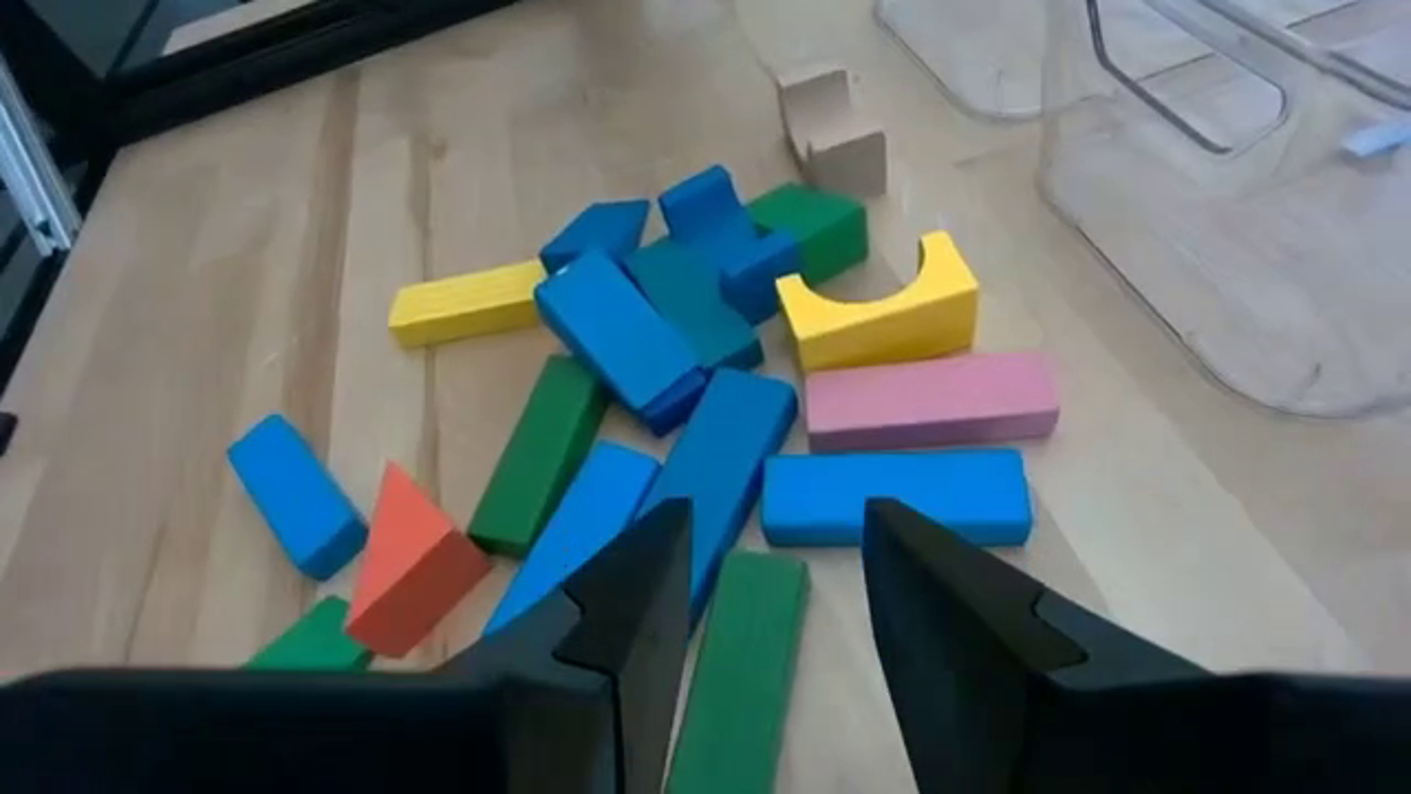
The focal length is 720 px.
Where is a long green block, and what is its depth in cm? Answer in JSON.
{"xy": [552, 440], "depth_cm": 25.0}
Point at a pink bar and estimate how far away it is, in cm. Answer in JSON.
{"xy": [977, 398], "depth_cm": 22.0}
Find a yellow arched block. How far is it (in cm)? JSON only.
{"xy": [909, 327], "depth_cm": 23.4}
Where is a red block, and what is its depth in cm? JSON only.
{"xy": [424, 563], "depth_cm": 21.7}
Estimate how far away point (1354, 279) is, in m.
0.229
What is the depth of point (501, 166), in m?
0.378
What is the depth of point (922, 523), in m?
0.095
